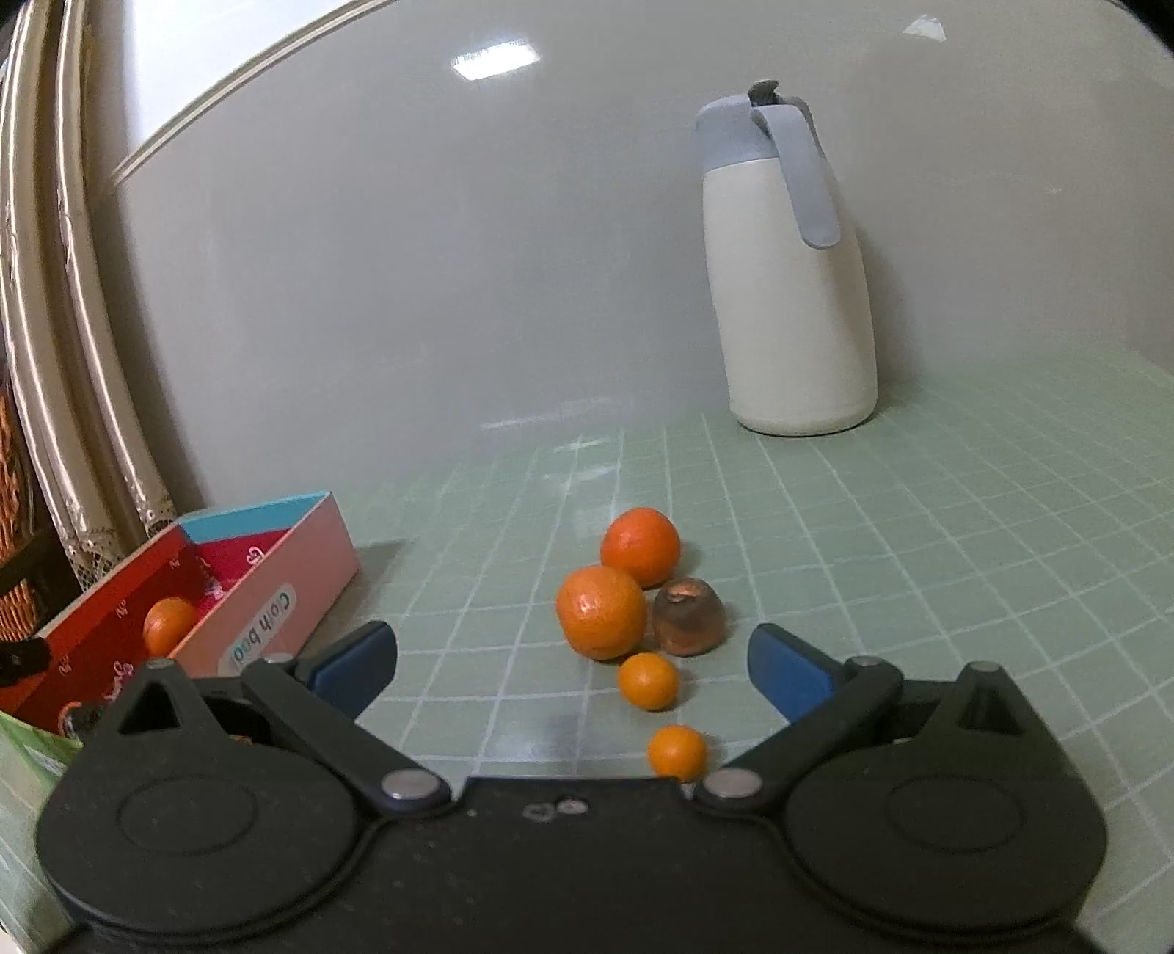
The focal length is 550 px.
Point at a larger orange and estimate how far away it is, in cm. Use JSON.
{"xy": [601, 607], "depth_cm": 19.9}
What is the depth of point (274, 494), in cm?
64.6
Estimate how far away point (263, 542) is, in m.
0.35
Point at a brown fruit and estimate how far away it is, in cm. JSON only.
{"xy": [687, 610], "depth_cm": 20.0}
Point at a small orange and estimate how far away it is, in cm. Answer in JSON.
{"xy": [642, 541], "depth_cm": 24.8}
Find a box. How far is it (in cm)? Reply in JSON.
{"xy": [263, 574], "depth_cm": 24.7}
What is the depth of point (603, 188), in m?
0.44
